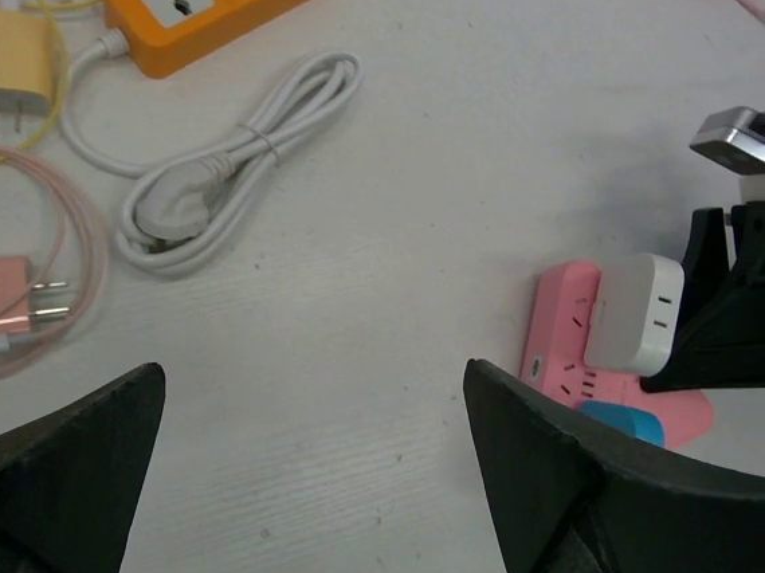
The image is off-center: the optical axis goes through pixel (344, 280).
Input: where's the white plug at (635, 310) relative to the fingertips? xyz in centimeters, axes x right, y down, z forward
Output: (16.9, -0.8, 13.8)
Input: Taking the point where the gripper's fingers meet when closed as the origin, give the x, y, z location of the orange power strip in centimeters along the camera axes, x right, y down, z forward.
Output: (-8.2, -17.3, 13.4)
